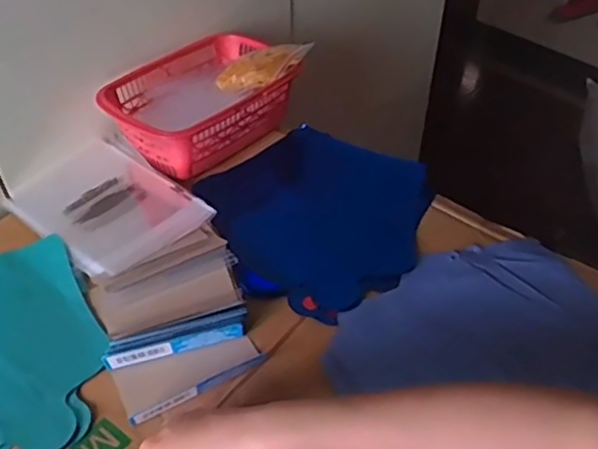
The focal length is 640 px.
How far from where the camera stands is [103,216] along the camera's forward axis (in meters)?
0.660

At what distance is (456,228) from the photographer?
27.10 inches

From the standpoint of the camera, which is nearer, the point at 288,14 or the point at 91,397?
the point at 91,397

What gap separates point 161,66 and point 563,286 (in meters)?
0.520

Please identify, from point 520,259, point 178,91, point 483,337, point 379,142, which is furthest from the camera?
point 379,142

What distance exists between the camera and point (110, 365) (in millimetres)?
535

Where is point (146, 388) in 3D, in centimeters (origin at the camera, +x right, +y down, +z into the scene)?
(-12.5, 13.4, 52.7)

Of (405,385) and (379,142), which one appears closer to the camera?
(405,385)

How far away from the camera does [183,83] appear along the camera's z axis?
0.799m

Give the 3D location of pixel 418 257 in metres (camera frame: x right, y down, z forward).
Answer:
(0.119, 0.033, 0.633)

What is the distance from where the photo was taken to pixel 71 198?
2.306 ft

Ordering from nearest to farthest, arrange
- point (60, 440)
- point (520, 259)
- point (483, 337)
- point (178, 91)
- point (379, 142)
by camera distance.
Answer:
point (60, 440) → point (483, 337) → point (520, 259) → point (178, 91) → point (379, 142)

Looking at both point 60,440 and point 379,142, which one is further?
point 379,142

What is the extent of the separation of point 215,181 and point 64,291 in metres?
0.196

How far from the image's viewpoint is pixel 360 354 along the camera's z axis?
0.550 m

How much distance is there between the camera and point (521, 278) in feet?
2.081

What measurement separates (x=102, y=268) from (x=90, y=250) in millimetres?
31

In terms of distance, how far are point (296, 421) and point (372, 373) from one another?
0.151 metres

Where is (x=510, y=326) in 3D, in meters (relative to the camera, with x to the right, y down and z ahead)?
(0.199, 0.096, 0.597)

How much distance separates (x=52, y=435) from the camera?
0.503 metres

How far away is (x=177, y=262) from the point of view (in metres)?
0.618

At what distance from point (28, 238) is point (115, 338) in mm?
174

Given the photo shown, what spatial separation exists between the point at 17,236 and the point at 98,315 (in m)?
0.148
